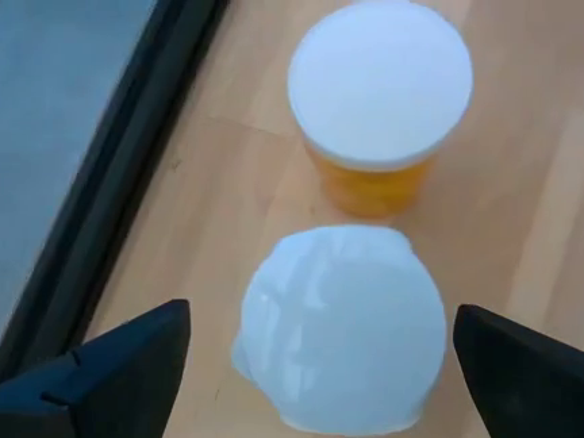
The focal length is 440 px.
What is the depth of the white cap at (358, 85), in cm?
10.9
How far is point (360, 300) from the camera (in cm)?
9.6
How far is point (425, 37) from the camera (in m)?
0.110
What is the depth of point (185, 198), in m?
0.185
